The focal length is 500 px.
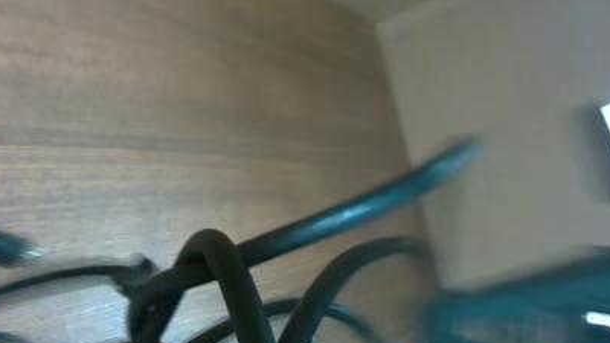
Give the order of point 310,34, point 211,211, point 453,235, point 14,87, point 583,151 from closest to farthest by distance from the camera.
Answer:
point 14,87 → point 211,211 → point 310,34 → point 583,151 → point 453,235

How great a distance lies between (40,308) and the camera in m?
0.292

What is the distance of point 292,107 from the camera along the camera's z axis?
1.941ft

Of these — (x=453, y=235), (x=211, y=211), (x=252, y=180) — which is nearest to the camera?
(x=211, y=211)

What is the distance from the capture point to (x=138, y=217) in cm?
37.1

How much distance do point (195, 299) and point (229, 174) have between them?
12.9 centimetres

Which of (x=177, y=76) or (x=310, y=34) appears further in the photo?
(x=310, y=34)

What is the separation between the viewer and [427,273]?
2.611ft

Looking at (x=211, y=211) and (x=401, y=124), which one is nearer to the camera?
(x=211, y=211)

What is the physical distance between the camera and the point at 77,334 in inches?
12.08

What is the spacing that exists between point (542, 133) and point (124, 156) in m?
0.616

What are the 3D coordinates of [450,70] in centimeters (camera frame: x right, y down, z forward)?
(23.3, -16.1, 82.3)

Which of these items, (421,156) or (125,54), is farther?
(421,156)

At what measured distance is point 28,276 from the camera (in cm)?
29.2

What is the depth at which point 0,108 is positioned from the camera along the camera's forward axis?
307 millimetres

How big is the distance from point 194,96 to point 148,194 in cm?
11.6

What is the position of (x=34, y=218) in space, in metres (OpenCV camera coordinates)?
(-0.174, 0.030, 0.305)

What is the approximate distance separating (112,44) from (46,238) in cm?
17.0

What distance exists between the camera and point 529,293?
0.551 feet

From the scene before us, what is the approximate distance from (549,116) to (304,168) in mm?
402

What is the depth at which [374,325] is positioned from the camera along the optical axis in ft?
2.026

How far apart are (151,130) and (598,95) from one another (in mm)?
621

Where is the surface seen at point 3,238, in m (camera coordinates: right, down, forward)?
(-0.183, 0.041, 0.287)
